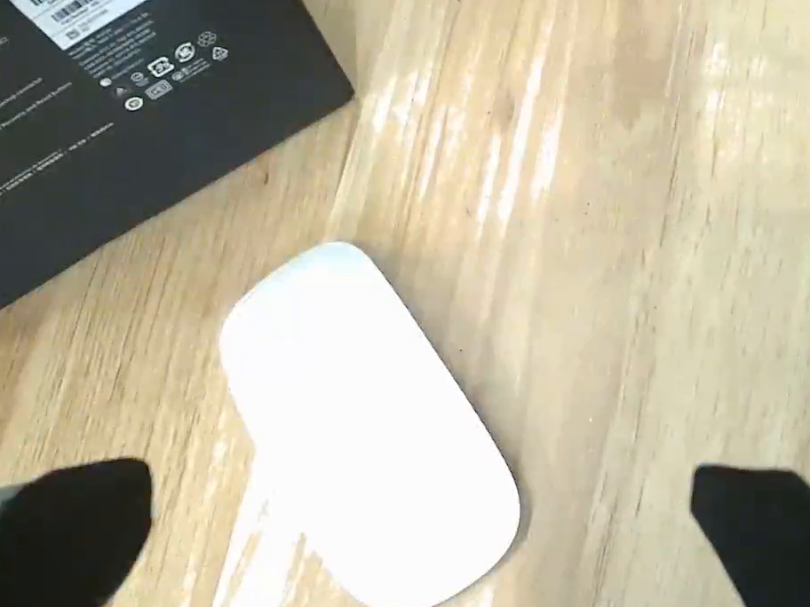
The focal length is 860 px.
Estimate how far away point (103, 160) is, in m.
0.260
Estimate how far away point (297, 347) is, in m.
0.266
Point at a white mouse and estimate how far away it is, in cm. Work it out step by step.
Pixel: (376, 449)
Opposite edges: (259, 283), (464, 588)
Size in pixels = sqrt((464 - 259)^2 + (588 - 283)^2) = 367 px
Real size ≈ 11.2 cm
Depth = focal length * real size / size in pixels = 860 * 11.2 / 367 = 26.2 cm
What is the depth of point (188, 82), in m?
0.253
